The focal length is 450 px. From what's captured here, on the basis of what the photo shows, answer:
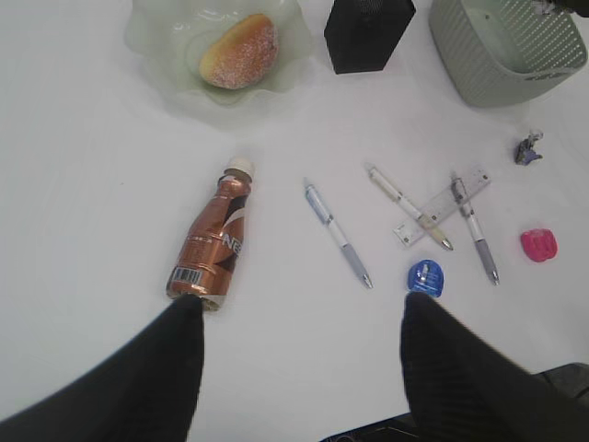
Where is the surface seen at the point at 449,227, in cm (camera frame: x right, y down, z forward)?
(19.1, 2.7, 56.2)

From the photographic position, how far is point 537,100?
0.670m

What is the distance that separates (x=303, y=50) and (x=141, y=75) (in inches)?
7.95

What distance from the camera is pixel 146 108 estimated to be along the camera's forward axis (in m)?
0.546

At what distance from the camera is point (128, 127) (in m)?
0.532

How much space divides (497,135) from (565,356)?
0.960ft

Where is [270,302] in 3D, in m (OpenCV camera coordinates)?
(-0.027, 0.103, 0.486)

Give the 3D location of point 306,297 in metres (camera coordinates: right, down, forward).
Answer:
(0.012, 0.100, 0.495)

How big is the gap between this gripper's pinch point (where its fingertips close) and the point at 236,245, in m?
0.341

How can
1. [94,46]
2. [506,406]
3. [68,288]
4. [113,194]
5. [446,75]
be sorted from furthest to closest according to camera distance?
[446,75], [94,46], [113,194], [68,288], [506,406]

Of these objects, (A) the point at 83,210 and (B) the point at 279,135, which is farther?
(B) the point at 279,135

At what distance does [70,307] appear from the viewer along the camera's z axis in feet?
1.471

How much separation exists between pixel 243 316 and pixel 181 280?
0.282 feet

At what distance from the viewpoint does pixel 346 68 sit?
615mm

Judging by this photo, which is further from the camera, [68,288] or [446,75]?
[446,75]

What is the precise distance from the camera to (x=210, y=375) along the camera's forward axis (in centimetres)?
44.9

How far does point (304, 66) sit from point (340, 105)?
7.5cm

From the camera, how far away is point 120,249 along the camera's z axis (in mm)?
478

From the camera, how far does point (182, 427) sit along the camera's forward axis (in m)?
0.102

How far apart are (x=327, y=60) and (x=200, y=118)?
198 millimetres

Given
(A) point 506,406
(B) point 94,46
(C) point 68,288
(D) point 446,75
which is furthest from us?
(D) point 446,75

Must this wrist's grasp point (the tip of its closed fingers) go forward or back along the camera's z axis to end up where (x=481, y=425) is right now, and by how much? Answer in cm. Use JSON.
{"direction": "back", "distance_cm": 4.7}

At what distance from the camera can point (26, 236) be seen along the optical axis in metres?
0.466

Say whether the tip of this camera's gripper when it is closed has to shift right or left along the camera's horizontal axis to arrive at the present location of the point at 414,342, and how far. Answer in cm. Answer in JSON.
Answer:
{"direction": "right", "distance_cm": 2.6}

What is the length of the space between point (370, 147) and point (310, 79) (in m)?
0.124

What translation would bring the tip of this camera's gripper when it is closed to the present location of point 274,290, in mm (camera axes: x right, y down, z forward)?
(-25, 60, 371)

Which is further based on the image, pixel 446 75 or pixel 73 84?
pixel 446 75
